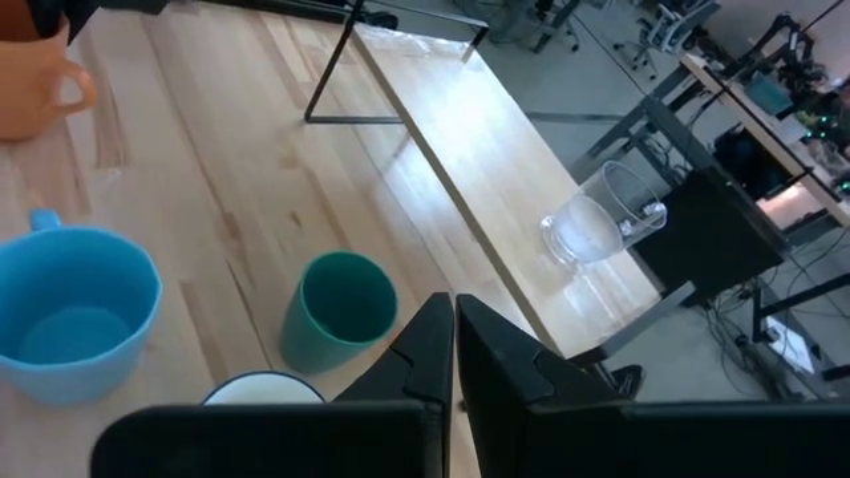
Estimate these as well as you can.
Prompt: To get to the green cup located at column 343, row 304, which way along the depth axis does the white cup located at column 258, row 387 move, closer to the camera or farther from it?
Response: farther

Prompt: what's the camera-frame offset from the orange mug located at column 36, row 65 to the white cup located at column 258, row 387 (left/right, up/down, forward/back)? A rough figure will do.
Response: right by 0.19 meters, down by 0.21 meters and back by 0.06 meters

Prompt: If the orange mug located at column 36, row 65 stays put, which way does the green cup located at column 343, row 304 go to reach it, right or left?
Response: left

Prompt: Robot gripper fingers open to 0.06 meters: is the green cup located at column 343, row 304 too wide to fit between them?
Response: yes

